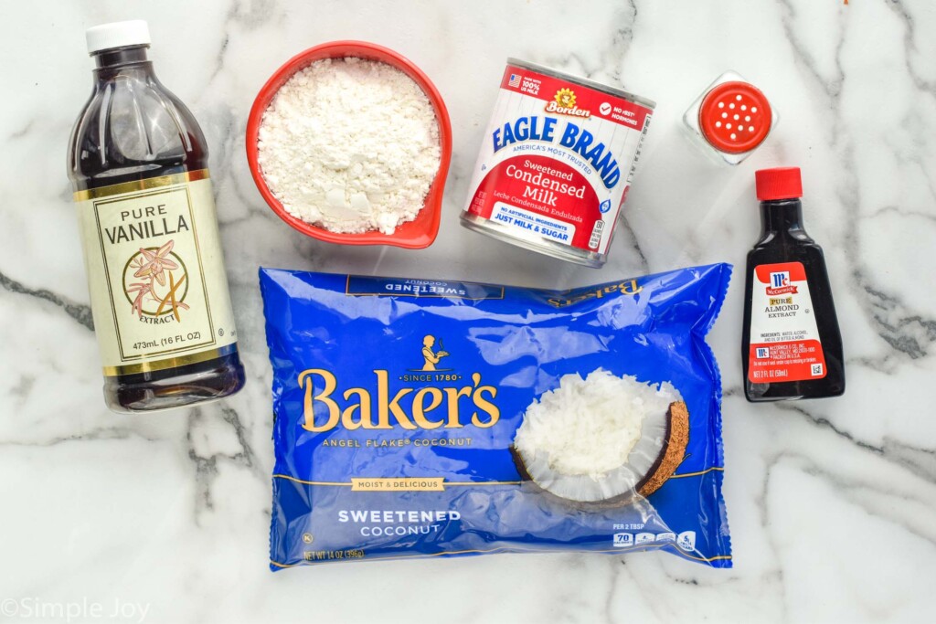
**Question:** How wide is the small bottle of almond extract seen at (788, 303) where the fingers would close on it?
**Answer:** 43 mm

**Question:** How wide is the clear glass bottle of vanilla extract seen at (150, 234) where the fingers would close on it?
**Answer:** 61 mm

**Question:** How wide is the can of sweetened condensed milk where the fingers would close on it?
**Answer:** 80 mm

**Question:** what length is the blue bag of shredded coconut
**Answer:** 209 mm

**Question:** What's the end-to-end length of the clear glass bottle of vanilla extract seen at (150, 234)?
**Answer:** 173 mm

